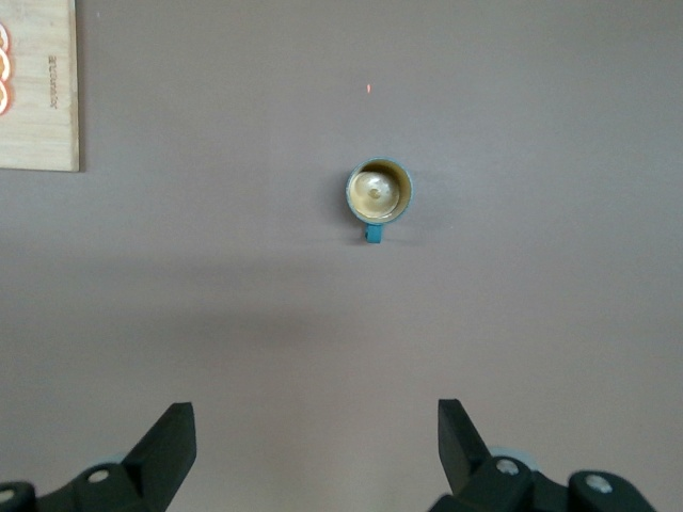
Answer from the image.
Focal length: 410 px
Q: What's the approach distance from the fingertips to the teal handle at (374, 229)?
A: That'd be 0.417 m.
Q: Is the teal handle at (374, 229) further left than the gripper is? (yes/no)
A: No
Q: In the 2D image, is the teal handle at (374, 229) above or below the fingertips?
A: The teal handle at (374, 229) appears above the fingertips in the 2D image.
